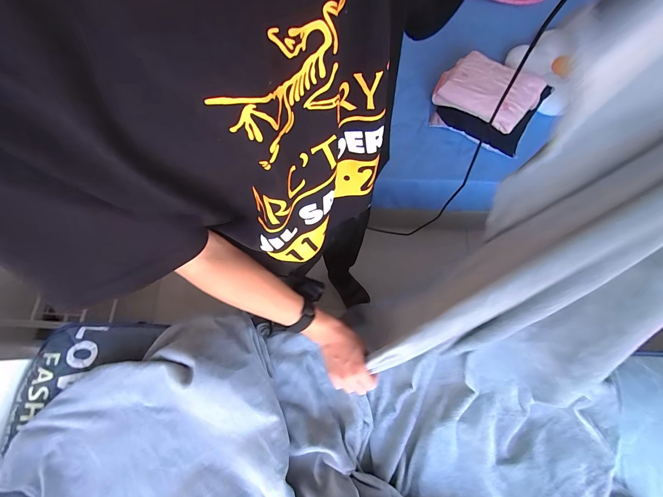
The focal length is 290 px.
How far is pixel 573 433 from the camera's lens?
626 mm

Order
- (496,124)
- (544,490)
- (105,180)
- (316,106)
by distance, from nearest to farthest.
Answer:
(105,180), (316,106), (544,490), (496,124)

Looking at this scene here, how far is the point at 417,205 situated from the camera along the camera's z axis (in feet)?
3.892

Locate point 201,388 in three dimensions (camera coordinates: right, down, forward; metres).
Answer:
(-0.283, 0.306, 0.631)

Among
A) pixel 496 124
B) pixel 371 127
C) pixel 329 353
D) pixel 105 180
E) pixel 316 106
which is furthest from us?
pixel 496 124

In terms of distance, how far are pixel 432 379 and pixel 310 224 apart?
1.715ft

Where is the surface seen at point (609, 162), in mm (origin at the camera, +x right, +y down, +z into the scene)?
(280, -87, 291)

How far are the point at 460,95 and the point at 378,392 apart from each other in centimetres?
106.8

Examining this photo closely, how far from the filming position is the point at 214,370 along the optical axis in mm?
638

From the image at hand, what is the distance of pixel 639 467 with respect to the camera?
2.076ft

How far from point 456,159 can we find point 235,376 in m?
1.058

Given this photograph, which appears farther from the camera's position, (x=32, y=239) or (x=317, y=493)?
(x=317, y=493)

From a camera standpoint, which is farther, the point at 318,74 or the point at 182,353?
the point at 182,353

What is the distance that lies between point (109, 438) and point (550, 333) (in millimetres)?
948

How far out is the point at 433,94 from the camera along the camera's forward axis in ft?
3.758

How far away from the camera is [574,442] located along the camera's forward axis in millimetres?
620

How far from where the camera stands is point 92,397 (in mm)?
655

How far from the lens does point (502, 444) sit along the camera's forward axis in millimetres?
613

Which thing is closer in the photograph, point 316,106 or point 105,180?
point 105,180

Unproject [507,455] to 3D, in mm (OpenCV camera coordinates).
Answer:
(372, 438, 613)

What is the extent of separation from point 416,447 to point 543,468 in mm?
255

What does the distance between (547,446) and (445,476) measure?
233mm

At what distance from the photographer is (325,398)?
2.230 feet
